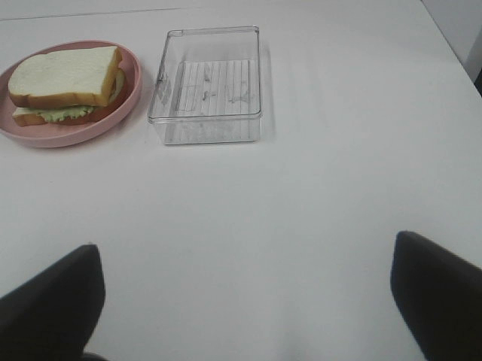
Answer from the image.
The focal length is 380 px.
Relative to the end effector, the pink plate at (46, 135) falls on the left.
Counting only the direction the gripper points, the pink plate is ahead of the jaw tips by 36.2 cm.
